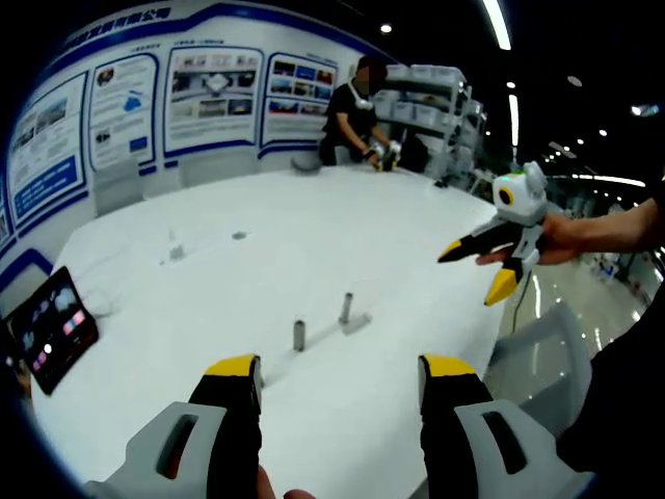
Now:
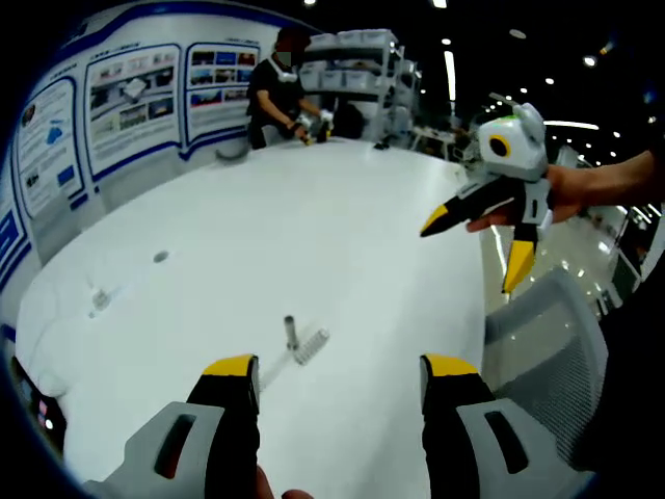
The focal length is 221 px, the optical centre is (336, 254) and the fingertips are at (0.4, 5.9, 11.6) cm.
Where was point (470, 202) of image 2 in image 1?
[480, 240]
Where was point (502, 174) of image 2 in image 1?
[508, 219]
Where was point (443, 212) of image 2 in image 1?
[457, 245]
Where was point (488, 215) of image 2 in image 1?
[495, 253]
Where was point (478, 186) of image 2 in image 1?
[488, 228]
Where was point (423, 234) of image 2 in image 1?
[440, 260]
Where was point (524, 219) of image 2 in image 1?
[513, 254]
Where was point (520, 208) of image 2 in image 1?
[514, 246]
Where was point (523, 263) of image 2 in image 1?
[502, 285]
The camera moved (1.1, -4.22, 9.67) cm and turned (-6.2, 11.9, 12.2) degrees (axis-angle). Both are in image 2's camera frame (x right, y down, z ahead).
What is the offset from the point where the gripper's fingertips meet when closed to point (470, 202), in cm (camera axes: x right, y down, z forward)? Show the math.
Same point in image 1: (480, 240)
Lens distortion: too large to triangulate
Depth by eye ≈ 22.4 cm
Right of the camera ≈ 16.0 cm
Down from the camera ≈ -6.3 cm
From the fingertips = (right, down, depth) − fingertips = (16.0, -6.3, 22.4) − (0.4, 5.9, 11.6) = (15.6, -12.2, 10.8) cm
Between the fingers? no
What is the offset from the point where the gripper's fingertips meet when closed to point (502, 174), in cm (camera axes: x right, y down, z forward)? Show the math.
Same point in image 1: (508, 219)
Lens distortion: too large to triangulate
Depth by eye ≈ 18.9 cm
Right of the camera ≈ 19.2 cm
Down from the camera ≈ -9.3 cm
From the fingertips = (right, down, depth) − fingertips = (19.2, -9.3, 18.9) − (0.4, 5.9, 11.6) = (18.8, -15.2, 7.3) cm
Between the fingers? no
